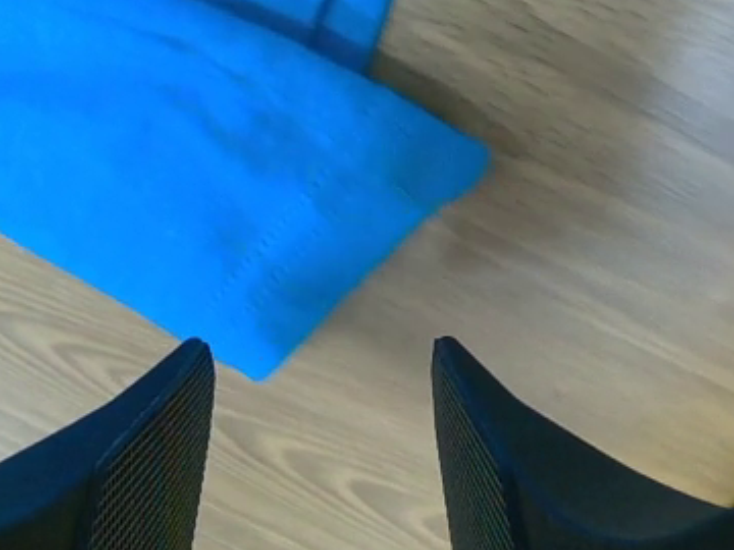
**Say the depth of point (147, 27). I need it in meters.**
Around 0.142 meters.

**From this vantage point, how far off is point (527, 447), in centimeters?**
Maybe 9.5 centimeters.

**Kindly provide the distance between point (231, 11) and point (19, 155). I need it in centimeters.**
Roughly 6.4 centimeters.

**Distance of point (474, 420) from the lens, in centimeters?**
10.5 centimeters, roughly.

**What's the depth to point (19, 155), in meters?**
The depth is 0.170 meters.

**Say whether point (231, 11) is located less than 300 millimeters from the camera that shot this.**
Yes.

